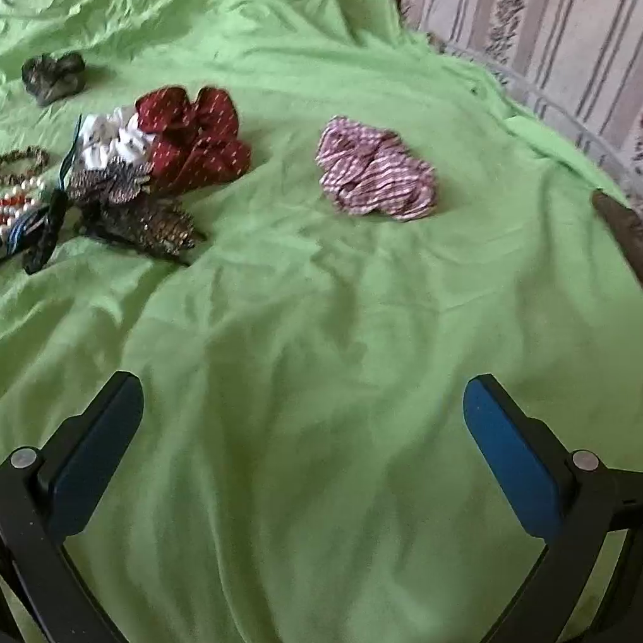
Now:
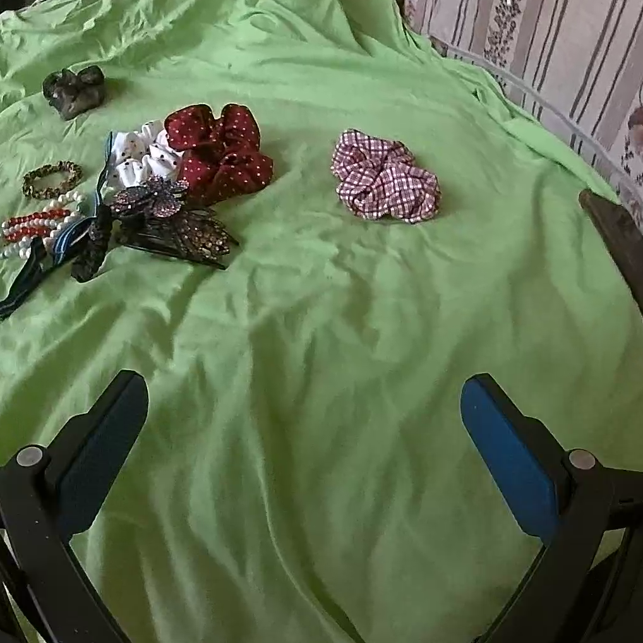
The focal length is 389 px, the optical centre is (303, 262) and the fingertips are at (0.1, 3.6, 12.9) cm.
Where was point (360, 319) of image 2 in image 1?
[342, 328]
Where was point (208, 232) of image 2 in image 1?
[172, 224]
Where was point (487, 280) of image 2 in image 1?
[490, 287]
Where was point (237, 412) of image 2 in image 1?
[188, 438]
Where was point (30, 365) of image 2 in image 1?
out of view
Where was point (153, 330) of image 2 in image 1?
[101, 333]
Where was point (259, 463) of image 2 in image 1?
[211, 501]
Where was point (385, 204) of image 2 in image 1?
[376, 197]
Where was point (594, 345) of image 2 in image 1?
[608, 360]
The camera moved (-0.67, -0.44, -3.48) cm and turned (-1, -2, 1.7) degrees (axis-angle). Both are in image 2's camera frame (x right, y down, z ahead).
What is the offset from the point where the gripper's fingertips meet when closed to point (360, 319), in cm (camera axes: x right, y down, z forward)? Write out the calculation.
In image 1: (342, 328)
Lens distortion: small
Corrected for the turn = (342, 328) rotated by (1, 2, -1.7) degrees = (357, 320)
Parallax in x = 357 - 360 = -3 px, too small to triangulate
Estimated depth ≈ 20.9 cm
Right of the camera = (x - centre x) · depth / focal length = (360 - 303) · 20.9 / 389 = 3.1 cm
Down from the camera = (y - centre y) · depth / focal length = (319 - 262) · 20.9 / 389 = 3.1 cm
From the fingertips = (right, down, depth) - fingertips = (3.1, 3.1, 20.9) - (0.1, 3.6, 12.9) = (3.0, -0.5, 8.0) cm
Would the fingertips close on that exact spot? no
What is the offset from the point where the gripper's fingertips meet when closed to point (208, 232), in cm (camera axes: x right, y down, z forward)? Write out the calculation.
In image 1: (172, 224)
Lens distortion: too large to triangulate
Estimated depth ≈ 25.5 cm
Right of the camera = (x - centre x) · depth / focal length = (208 - 303) · 25.5 / 389 = -6.2 cm
Down from the camera = (y - centre y) · depth / focal length = (232 - 262) · 25.5 / 389 = -2.0 cm
From the fingertips = (right, down, depth) - fingertips = (-6.2, -2.0, 25.5) - (0.1, 3.6, 12.9) = (-6.3, -5.6, 12.6) cm
Would the fingertips close on that exact spot? no
